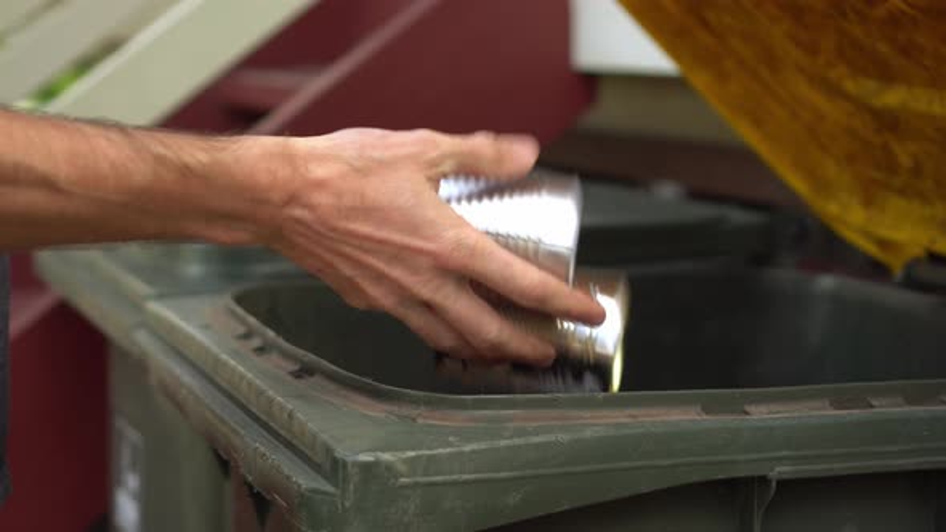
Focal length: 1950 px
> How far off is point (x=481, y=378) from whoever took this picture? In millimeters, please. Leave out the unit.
1171
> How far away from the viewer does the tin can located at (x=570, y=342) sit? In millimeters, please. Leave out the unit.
1160
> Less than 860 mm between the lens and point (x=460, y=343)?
Nope
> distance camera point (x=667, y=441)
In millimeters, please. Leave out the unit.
1052
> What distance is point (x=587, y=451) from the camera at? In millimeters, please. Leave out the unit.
1035
